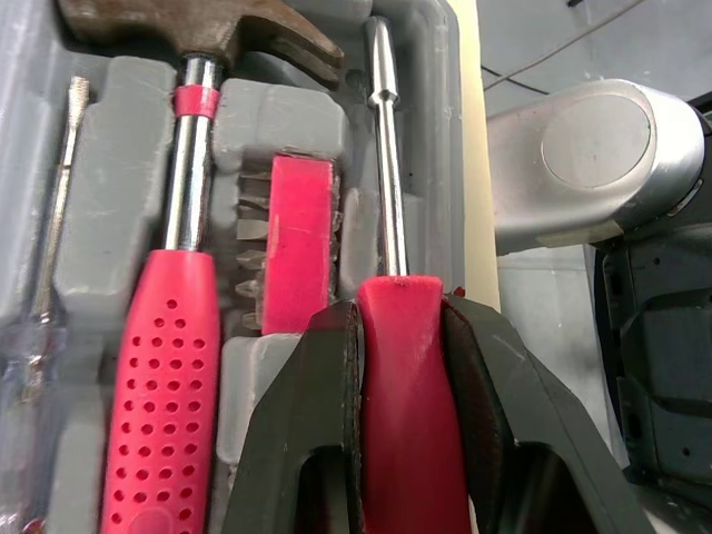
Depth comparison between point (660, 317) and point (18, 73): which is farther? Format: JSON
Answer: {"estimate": "point (660, 317)"}
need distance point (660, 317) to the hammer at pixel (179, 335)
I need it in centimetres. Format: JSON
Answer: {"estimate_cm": 22.8}
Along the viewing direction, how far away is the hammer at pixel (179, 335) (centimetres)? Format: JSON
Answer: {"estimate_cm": 9.9}
